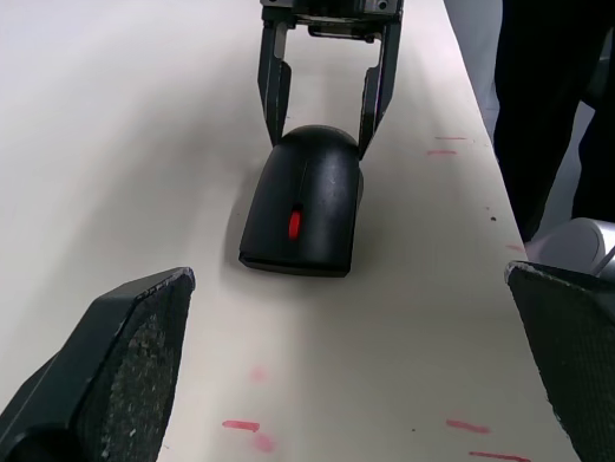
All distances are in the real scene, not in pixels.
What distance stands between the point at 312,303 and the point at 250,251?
4.0 cm

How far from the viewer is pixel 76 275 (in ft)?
0.834

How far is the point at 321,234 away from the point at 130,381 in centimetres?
17.0

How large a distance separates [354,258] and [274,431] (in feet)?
0.333

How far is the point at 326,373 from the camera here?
0.201 m

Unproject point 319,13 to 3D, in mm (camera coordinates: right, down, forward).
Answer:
(7, -120, 255)

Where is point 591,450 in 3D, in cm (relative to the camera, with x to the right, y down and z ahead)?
(4.6, 3.6, 7.5)

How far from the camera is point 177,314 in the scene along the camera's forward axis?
93 mm

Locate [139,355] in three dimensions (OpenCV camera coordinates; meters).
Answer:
(-0.026, 0.019, 0.071)

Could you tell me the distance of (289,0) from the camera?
0.258 metres

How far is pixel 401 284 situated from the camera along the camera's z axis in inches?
9.29

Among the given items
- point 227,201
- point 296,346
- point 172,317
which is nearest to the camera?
point 172,317

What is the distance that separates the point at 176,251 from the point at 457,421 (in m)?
0.169

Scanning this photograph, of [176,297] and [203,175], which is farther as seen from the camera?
[203,175]

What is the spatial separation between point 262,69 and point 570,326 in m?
0.226

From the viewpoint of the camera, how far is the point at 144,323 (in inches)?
2.91

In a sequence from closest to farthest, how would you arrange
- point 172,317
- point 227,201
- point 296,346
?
point 172,317 < point 296,346 < point 227,201

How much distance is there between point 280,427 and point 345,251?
89mm

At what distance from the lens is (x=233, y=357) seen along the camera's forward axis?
0.689 feet

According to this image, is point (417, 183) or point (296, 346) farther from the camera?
point (417, 183)

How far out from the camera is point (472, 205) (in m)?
0.279

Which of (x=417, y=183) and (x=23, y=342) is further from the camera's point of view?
(x=417, y=183)

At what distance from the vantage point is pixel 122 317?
0.069 metres
